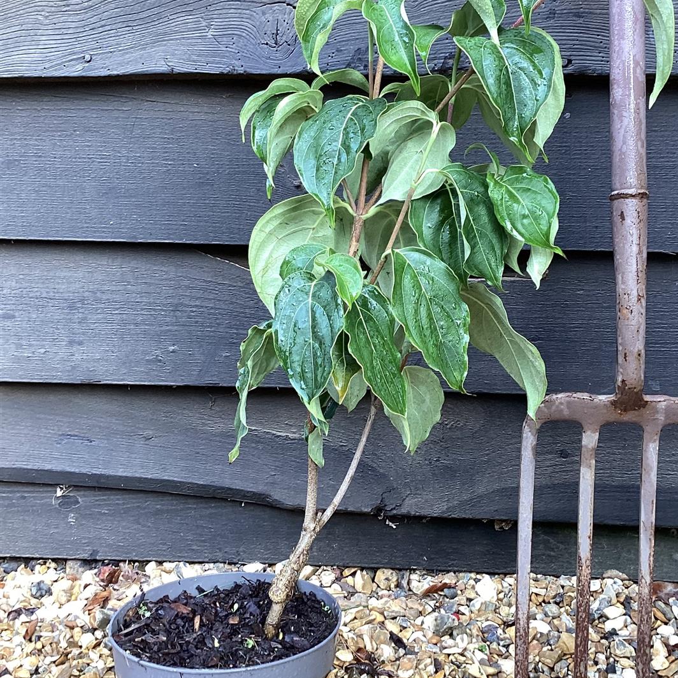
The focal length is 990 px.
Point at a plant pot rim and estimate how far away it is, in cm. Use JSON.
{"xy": [216, 584], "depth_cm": 99.7}
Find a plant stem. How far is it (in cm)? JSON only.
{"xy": [313, 527], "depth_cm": 91.0}
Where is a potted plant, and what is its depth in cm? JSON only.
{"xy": [373, 280], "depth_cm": 84.5}
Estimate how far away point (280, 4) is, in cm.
106.7
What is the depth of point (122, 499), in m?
1.223
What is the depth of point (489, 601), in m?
1.170
